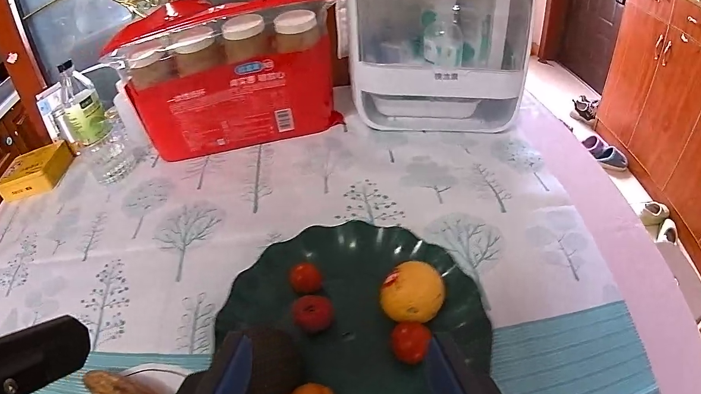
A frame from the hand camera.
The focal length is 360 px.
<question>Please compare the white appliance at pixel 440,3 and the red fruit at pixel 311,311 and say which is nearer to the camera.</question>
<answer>The red fruit.</answer>
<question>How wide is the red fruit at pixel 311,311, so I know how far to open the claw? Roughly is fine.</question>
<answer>Approx. 4cm.</answer>
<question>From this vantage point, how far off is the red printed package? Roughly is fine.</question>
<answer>Approx. 43cm.</answer>
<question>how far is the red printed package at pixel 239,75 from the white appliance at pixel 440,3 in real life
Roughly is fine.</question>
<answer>Approx. 28cm.</answer>
